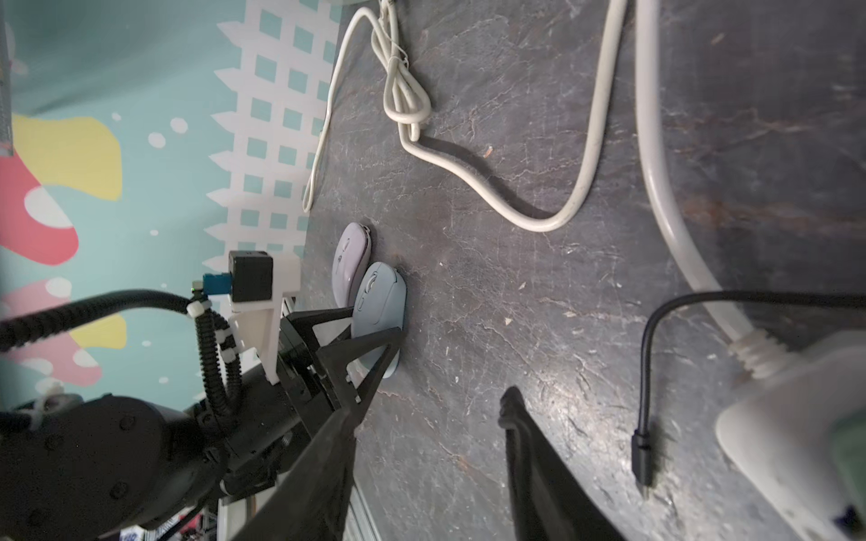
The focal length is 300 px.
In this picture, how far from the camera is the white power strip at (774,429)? 90 millimetres
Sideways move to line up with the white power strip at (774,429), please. 104 millimetres to the right
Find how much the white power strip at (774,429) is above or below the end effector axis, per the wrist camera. 6 millimetres up
